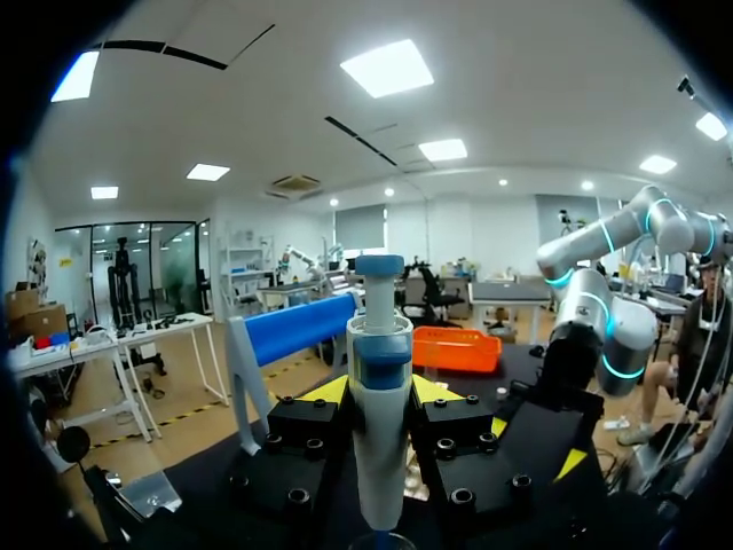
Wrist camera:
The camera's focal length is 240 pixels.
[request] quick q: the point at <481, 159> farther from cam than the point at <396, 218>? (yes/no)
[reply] No
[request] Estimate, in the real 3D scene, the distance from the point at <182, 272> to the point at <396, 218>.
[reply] The point at <396, 218> lies at a distance from the point at <182, 272> of about 5.34 m.
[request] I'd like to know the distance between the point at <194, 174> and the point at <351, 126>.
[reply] The actual distance between the point at <194, 174> and the point at <351, 126> is close to 2.48 m.
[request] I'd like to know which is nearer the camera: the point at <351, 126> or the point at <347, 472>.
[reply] In the comparison between the point at <351, 126> and the point at <347, 472>, the closer to the camera is the point at <347, 472>.
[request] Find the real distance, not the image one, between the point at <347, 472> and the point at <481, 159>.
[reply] The distance of the point at <347, 472> from the point at <481, 159> is about 4.08 m.
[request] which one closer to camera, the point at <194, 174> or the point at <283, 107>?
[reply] Checking the point at <194, 174> against the point at <283, 107>, the one with less depth is the point at <283, 107>.
